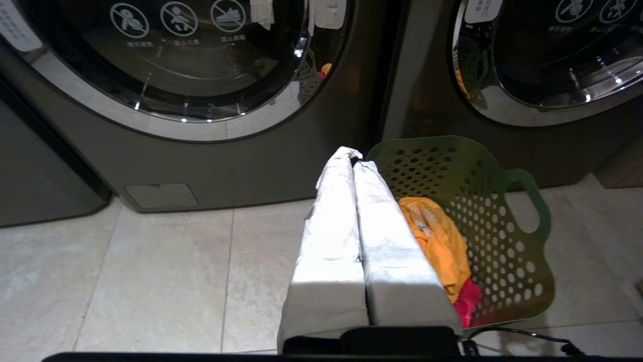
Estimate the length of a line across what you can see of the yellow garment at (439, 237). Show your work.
True span ~ 23.2 cm
Edge pixels: (417, 197), (464, 282)
Span in the image = sqrt((464 - 417)**2 + (282 - 197)**2) = 97 px
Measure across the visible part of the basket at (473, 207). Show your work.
True span ~ 37.5 cm
Edge pixels: (431, 137), (539, 314)
Span in the image = sqrt((539 - 431)**2 + (314 - 137)**2) = 207 px
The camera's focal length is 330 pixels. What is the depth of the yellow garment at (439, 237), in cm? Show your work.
Depth = focal length * true span / span in the image = 330 * 23.2 / 97 = 78.9 cm
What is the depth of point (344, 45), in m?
0.576
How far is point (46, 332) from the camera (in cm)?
74.9
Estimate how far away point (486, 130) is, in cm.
74.6
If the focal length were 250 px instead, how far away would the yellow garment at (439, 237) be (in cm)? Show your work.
Depth = focal length * true span / span in the image = 250 * 23.2 / 97 = 59.8 cm
